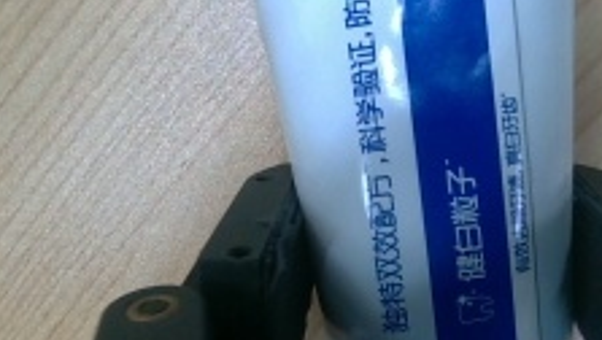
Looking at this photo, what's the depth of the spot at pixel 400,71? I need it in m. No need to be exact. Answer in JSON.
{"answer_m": 0.07}
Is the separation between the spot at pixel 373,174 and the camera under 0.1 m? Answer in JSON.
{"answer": true}
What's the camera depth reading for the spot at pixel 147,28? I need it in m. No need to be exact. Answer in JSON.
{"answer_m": 0.11}
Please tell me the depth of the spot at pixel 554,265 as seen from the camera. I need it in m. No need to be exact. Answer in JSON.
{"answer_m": 0.07}
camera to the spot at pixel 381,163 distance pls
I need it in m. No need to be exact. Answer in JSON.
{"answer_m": 0.07}
